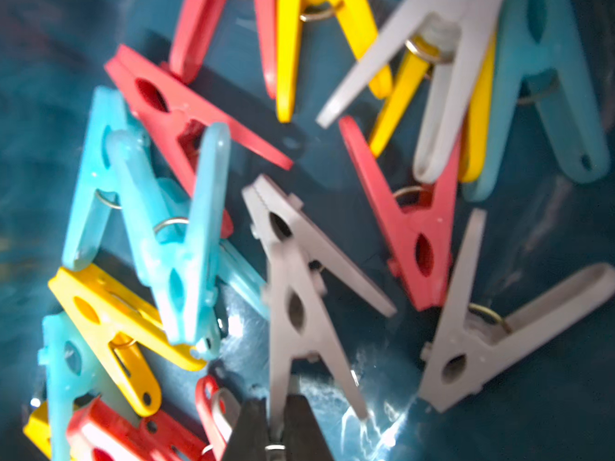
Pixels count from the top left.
In this wrist-cam shot, is the yellow clothespin at pixel <116, 319> on the left or the right side of the fingers?
Answer: Left.
Which way, and how far, should the hand shift sideways to be centered on the grey clothespin at pixel <473, 350> (cm)?
Answer: 5.2 cm right.
Please estimate how far the yellow clothespin at pixel <116, 319> lies ahead of the gripper tips along its pointing axis. Answer in cm.
Answer: Around 1.8 cm.
To center the red clothespin at pixel <174, 113> on the gripper's axis, what sideways and vertical motion is required (cm)?
Answer: 3.1 cm left, 8.0 cm up.
